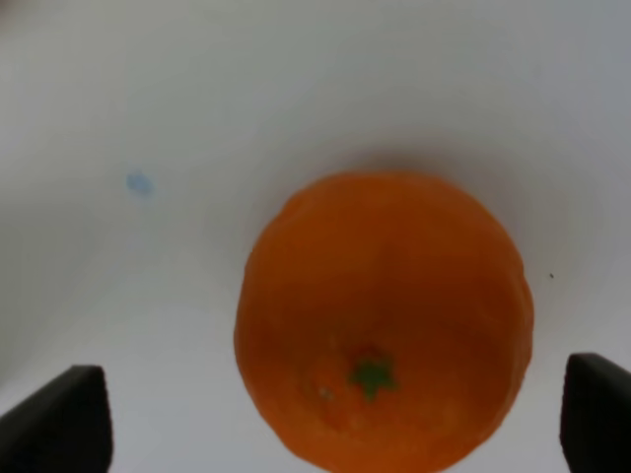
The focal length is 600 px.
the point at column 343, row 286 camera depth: 0.135m
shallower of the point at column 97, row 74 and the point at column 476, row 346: the point at column 476, row 346
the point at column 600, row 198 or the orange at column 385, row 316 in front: the orange at column 385, row 316
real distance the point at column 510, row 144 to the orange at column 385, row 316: 0.078m
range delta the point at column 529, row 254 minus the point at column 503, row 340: 0.051m
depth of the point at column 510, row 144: 0.179m
